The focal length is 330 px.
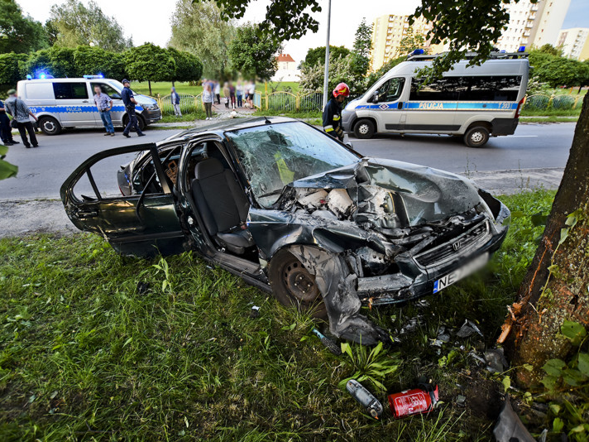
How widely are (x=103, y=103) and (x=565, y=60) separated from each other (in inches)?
987

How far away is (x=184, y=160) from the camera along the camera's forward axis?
321 cm

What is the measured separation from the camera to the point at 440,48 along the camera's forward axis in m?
50.4

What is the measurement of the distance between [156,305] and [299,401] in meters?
1.62

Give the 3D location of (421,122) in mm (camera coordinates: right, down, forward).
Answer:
(3716, -2911, 9796)

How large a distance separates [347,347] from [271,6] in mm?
3144

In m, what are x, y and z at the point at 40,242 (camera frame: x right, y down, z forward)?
(-3.38, 0.29, 4.18)

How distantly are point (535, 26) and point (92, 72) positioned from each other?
99.2 m

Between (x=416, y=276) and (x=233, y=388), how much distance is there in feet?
4.63

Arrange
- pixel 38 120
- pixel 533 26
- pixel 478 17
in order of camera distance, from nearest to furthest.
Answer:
pixel 478 17 < pixel 38 120 < pixel 533 26

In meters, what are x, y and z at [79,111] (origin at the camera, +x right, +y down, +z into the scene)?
(-7.85, -4.00, 11.55)

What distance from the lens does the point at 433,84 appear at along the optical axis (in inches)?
370

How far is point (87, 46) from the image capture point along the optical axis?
19.4 metres

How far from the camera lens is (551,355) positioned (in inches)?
76.0

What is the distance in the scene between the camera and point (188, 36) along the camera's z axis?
31.4 m

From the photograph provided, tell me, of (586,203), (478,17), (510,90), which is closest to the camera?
(586,203)

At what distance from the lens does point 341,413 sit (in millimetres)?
1971

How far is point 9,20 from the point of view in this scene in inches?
892

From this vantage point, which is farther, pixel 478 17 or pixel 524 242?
pixel 524 242

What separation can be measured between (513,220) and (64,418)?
15.9 ft

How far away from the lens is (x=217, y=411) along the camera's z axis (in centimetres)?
199

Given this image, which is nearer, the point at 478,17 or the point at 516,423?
the point at 516,423
